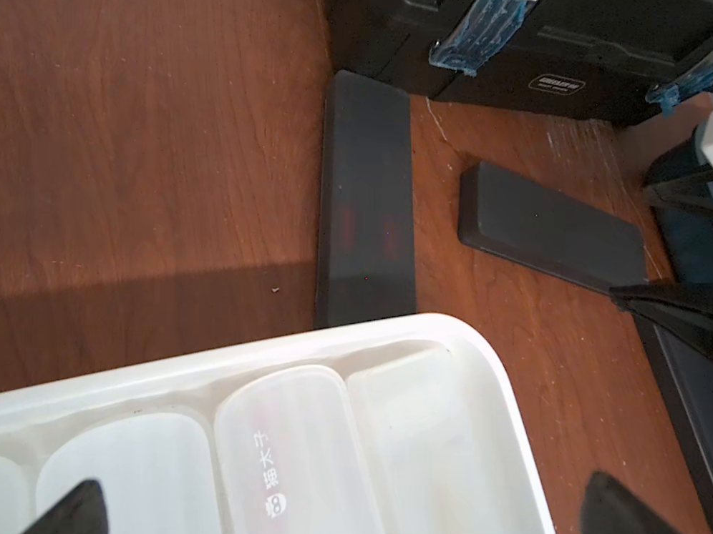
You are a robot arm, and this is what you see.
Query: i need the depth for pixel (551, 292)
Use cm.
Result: Approximately 44.0cm.
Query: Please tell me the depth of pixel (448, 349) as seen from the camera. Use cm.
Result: Approximately 30.0cm.
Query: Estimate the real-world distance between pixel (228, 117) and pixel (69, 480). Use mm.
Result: Approximately 235mm.
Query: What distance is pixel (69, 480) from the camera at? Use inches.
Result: Approximately 8.6in.
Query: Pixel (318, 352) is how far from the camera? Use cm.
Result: Approximately 26.0cm.
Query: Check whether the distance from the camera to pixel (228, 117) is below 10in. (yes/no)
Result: No.
